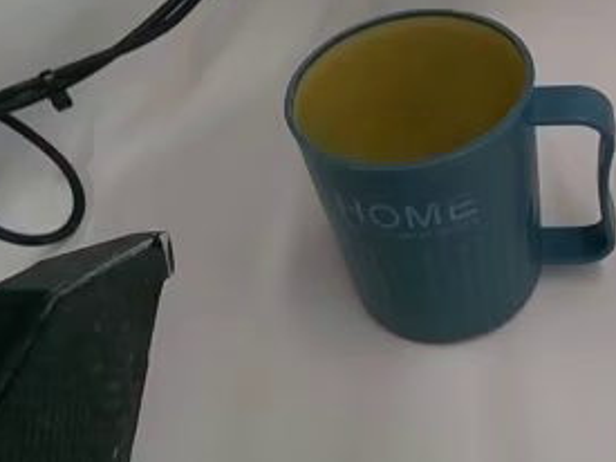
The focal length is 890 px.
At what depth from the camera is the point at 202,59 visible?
47.4 cm

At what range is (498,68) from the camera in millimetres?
279

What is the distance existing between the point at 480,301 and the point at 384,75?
0.275ft

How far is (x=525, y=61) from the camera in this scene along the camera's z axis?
26.1cm

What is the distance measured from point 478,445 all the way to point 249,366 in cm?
9.1

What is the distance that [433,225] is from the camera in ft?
0.864

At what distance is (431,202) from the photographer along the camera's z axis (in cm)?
25.6

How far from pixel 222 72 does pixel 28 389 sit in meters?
0.402

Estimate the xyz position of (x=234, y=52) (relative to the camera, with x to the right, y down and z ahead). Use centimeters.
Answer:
(-3.9, -9.5, 47.3)

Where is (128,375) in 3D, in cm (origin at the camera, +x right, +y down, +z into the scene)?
(-1.8, 1.4, 9.3)

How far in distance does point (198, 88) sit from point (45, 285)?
38.7 cm

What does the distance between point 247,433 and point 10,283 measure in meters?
0.243

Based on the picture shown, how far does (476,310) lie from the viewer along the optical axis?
30.1 centimetres

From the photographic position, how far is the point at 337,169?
25.7cm

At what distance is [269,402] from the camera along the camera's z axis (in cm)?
32.3

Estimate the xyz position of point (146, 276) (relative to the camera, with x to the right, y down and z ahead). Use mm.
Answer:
(-17, 5, 96)

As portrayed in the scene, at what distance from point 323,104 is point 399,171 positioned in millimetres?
54

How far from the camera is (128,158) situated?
0.436 metres
